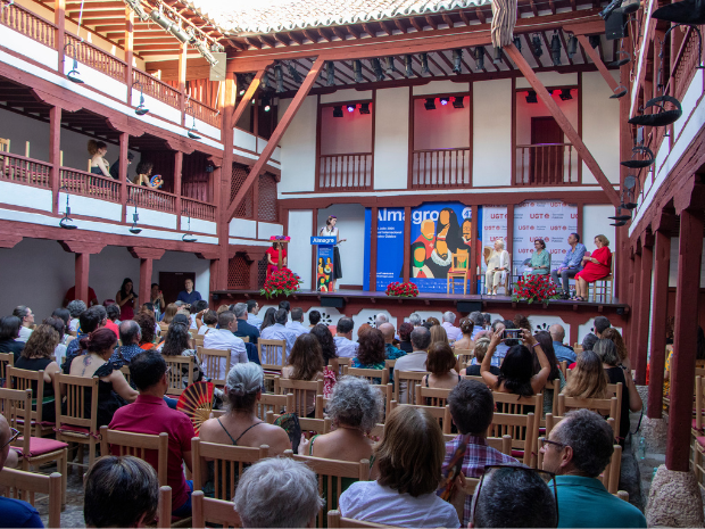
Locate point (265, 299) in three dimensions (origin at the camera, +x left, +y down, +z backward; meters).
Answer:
(1.91, 0.77, -13.04)

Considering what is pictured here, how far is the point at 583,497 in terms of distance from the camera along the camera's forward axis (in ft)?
6.47

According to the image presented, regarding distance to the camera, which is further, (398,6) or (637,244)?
(398,6)

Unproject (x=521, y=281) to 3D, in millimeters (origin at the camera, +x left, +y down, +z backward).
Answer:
(-3217, 325, -11402)

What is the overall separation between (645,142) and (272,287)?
25.4 feet

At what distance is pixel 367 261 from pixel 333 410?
1375 centimetres

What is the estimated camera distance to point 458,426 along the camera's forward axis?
2.64 metres

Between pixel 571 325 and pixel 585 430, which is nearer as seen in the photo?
pixel 585 430

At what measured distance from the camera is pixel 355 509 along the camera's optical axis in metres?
2.05

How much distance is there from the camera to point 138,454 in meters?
2.76

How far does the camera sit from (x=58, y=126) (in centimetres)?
998

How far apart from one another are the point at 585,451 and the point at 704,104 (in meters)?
2.51

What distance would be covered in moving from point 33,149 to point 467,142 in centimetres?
1051

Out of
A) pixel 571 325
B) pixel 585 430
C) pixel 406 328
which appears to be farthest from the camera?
pixel 571 325

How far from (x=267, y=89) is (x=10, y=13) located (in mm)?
8314

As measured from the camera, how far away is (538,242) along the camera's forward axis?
11.9 metres

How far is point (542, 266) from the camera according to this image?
39.2 ft

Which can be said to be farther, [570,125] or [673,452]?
[570,125]

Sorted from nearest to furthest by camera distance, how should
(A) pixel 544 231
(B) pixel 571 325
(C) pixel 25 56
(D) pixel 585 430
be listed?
(D) pixel 585 430
(C) pixel 25 56
(B) pixel 571 325
(A) pixel 544 231

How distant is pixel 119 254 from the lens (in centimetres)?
1441

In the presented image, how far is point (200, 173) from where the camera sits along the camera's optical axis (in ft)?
48.8

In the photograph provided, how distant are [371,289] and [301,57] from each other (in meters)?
6.11

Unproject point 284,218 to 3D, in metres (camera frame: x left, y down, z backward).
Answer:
(1.93, -1.29, -16.91)
